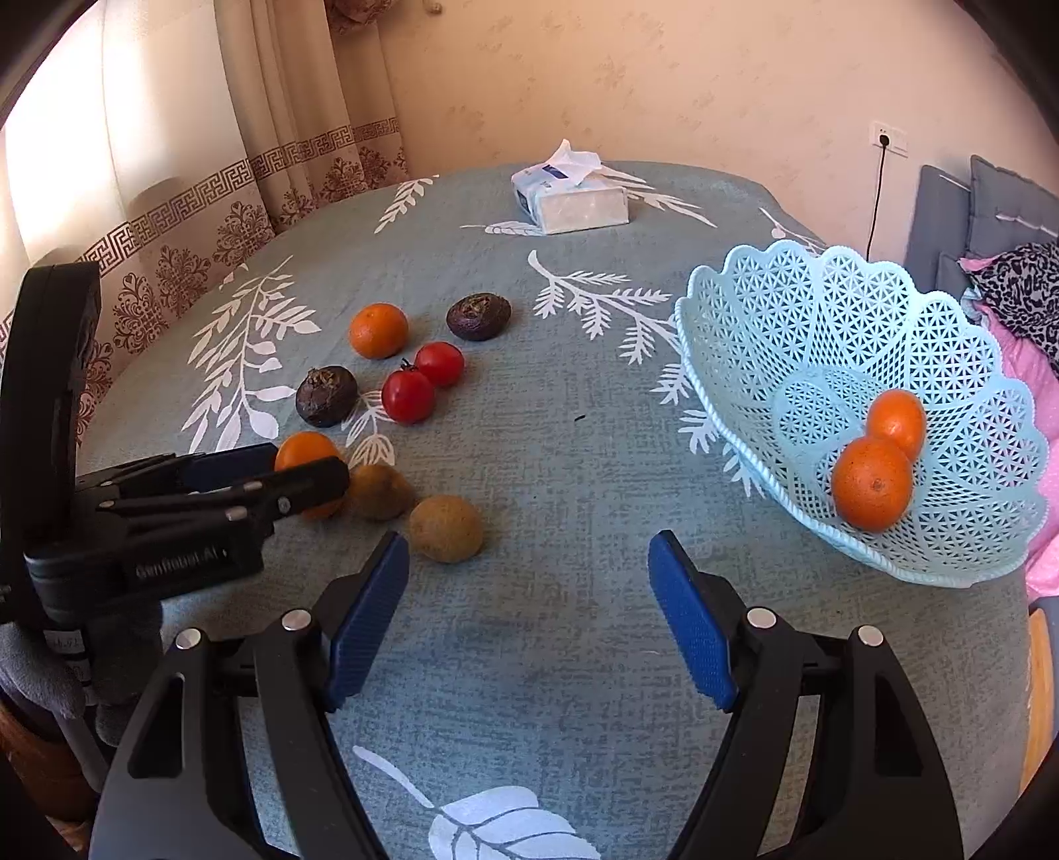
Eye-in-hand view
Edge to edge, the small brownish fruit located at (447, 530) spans 29 millimeters.
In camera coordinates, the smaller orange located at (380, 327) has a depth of 245 millimeters.
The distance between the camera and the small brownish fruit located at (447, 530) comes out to 146 millimeters.
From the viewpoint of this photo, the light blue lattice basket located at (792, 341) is 203 millimeters away.
